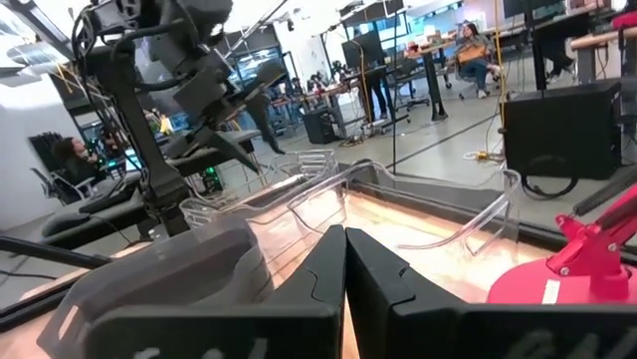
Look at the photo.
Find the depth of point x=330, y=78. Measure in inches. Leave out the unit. 195.6
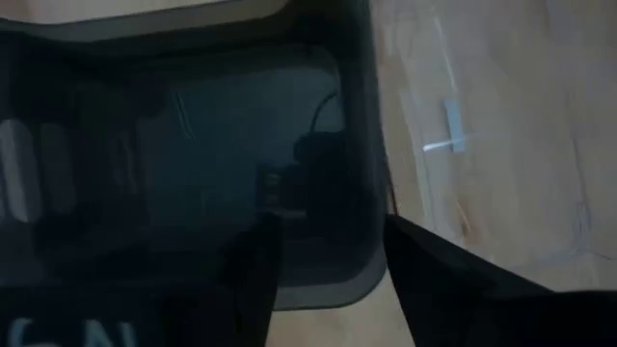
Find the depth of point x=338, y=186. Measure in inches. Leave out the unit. 9.8
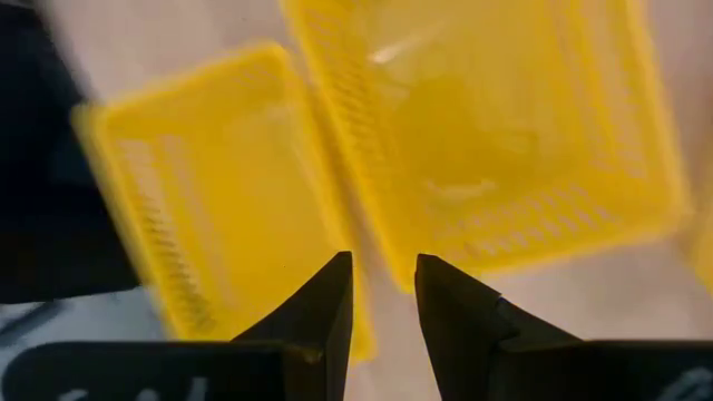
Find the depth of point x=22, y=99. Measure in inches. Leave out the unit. 9.0
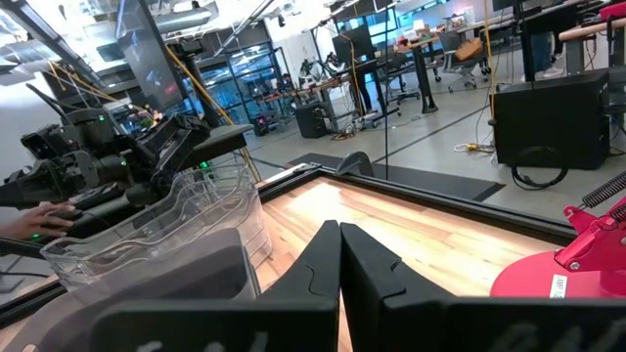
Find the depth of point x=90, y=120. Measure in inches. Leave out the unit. 21.1
